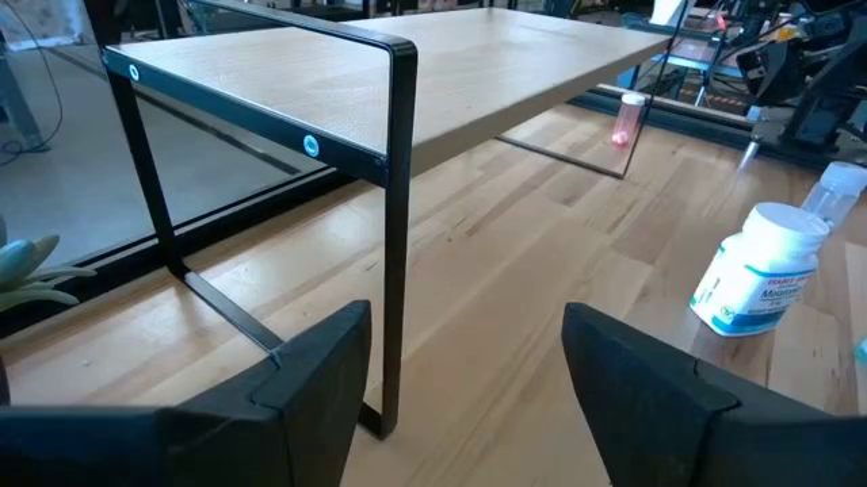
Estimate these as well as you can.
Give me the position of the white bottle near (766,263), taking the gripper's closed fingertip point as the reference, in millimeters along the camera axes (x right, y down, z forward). [184, -10, 147]
